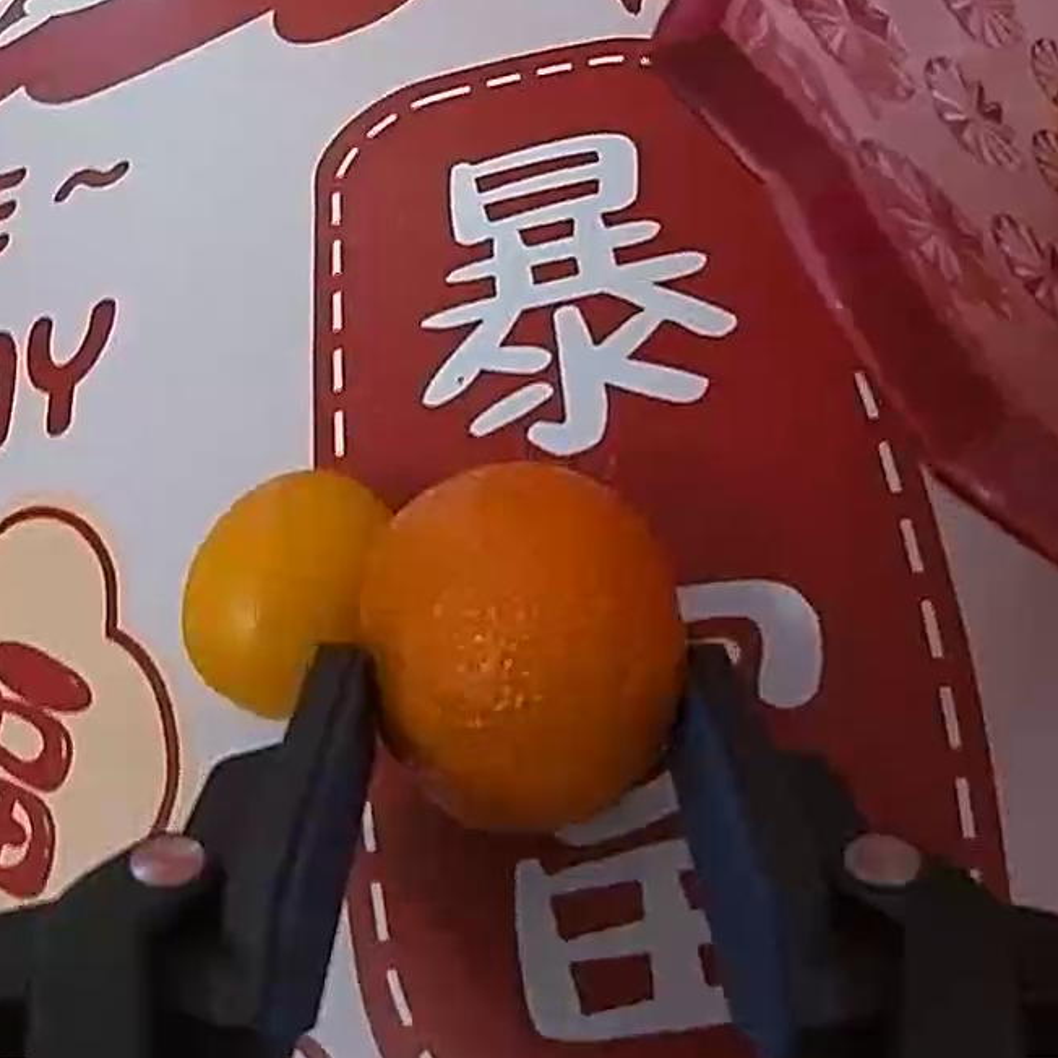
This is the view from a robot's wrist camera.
If a cursor moved straight across the picture from left to right, would it pass the big orange at pixel (520, 596) before the yellow fruit at pixel (276, 573)? Return JSON.
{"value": "no"}
Suppose a detector swapped the horizontal pixel positions of the yellow fruit at pixel (276, 573) and the big orange at pixel (520, 596), with x growing rightward. Would the x-value it gives the big orange at pixel (520, 596) be too large or too small? Return JSON.
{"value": "too small"}
After turning this image 90 degrees to the left, is the pink tray at pixel (925, 54) in the bottom or top half? Return JSON.
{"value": "top"}
Suppose the image is cut down the middle and the two halves trade places. Would the part of the pink tray at pixel (925, 54) then sit in the left-hand half? Return JSON.
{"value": "yes"}
